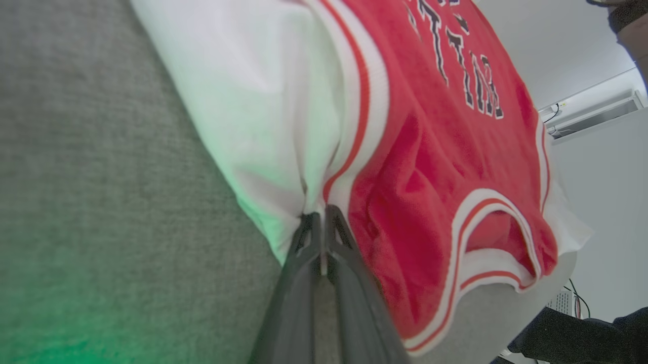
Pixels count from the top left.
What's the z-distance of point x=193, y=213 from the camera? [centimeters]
Approx. 7.1 cm.
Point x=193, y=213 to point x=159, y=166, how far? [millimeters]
Approx. 16 mm.
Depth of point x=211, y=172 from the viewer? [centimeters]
Approx. 7.5 cm.
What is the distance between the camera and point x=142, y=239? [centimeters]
Approx. 6.3 cm.
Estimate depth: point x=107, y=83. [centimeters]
Approx. 6.4 cm.
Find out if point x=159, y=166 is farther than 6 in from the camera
No.
